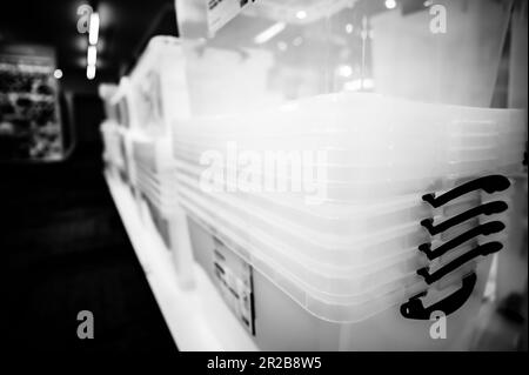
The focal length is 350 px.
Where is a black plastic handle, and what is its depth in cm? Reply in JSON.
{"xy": [469, 187], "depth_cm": 44.4}
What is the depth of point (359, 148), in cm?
37.4
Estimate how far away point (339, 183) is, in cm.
37.9
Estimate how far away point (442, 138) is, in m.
0.439
